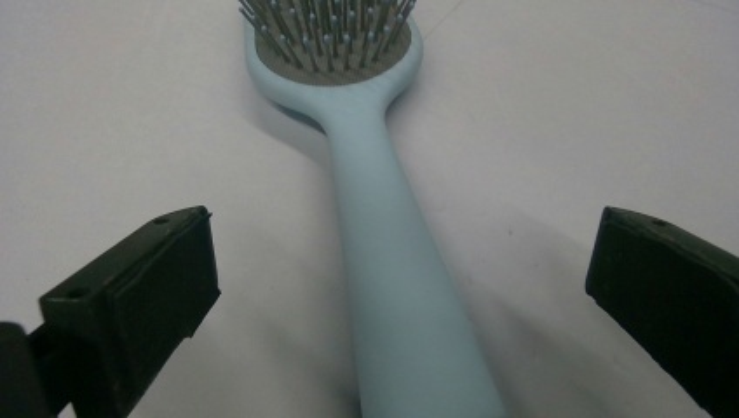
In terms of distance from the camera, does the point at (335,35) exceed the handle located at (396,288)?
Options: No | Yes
Yes
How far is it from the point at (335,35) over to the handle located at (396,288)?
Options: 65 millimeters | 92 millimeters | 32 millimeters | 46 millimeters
92 millimeters
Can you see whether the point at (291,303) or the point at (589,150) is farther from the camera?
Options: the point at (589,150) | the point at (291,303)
the point at (589,150)
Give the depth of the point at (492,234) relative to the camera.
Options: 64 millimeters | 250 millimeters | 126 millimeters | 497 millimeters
126 millimeters
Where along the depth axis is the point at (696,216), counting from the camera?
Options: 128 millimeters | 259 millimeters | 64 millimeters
128 millimeters
